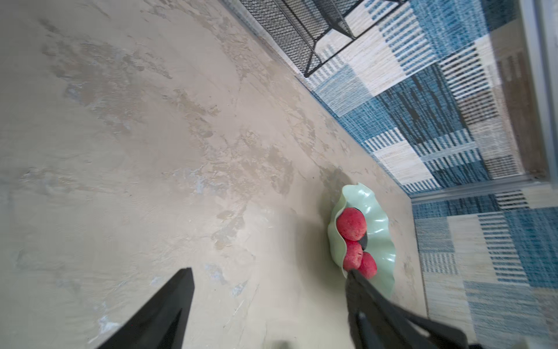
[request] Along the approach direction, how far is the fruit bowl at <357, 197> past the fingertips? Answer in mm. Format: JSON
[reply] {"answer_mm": 325}
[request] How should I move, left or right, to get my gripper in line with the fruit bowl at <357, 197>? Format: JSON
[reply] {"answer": "right"}
